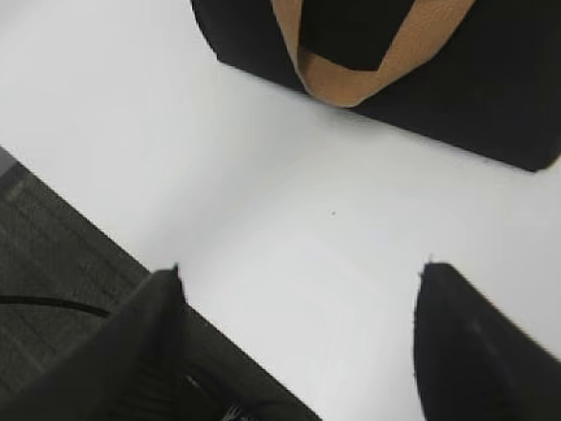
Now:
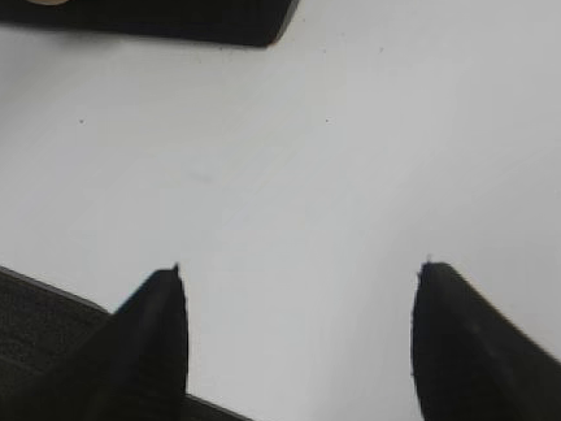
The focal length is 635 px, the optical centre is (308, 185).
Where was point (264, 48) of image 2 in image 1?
[532, 171]
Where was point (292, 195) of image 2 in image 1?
hidden
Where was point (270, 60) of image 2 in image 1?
[538, 188]
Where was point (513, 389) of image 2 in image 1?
on the gripper
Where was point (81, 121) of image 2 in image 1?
[336, 210]
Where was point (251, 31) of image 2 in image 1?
[526, 158]
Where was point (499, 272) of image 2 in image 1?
out of view
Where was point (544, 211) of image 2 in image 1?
out of view
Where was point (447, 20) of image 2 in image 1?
out of view
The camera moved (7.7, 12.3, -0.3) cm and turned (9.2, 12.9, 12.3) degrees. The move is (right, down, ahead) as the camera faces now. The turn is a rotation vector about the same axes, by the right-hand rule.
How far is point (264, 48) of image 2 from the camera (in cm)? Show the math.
Match in image 1: (532, 171)
Lens distortion: small
With the camera's turn undone = (532, 171) rotated by (-9.2, -12.9, -12.3) degrees = (385, 241)
Parallax in y = 241 - 48 = 193 px
Pixels from centre = 241 - 185 = 56 px
Depth = (focal length * move down - pixels from centre * move ahead) / parallax = (635 * 12.3 - 56 * (-0.3)) / 193 = (7810.5 - (-16.8)) / 193 = 7827.3 / 193 = 40.6 cm
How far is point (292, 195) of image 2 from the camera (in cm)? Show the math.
Match in image 1: hidden, so can't triangulate
Depth by eye ≈ 35.7 cm
